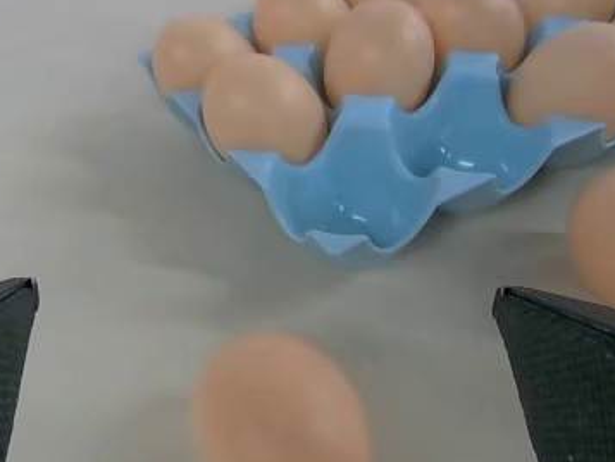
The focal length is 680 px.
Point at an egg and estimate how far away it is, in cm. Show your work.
Location: (279, 416)
Edges: (204, 459), (362, 406)
Span in the image = √((362 − 204)² + (459 − 406)²) = 167 px
Actual span ≈ 3.5 cm
Depth = focal length × actual span / span in the image = 680 × 3.5 / 167 = 14.3 cm
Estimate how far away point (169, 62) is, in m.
0.239
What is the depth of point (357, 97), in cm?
21.5
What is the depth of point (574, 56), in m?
0.208
